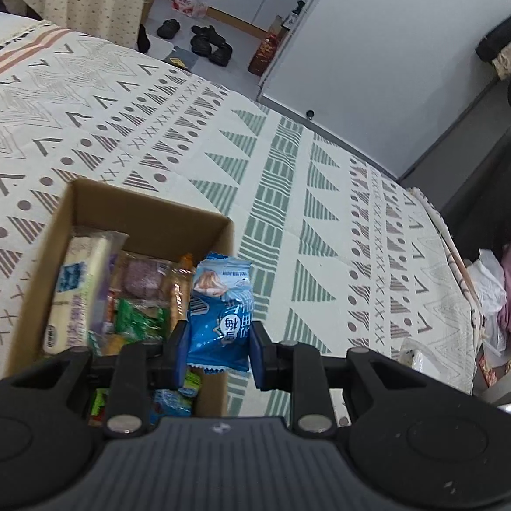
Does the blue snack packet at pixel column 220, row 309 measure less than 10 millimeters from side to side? No
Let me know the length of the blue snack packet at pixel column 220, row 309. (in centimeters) I'd say 5.4 centimeters.
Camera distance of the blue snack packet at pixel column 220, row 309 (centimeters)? The blue snack packet at pixel column 220, row 309 sits about 14.2 centimeters away.
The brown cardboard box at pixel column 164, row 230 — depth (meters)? It's roughly 0.302 meters from the lens.
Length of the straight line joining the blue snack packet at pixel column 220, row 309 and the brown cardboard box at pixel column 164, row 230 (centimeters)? 17.4 centimeters or so.
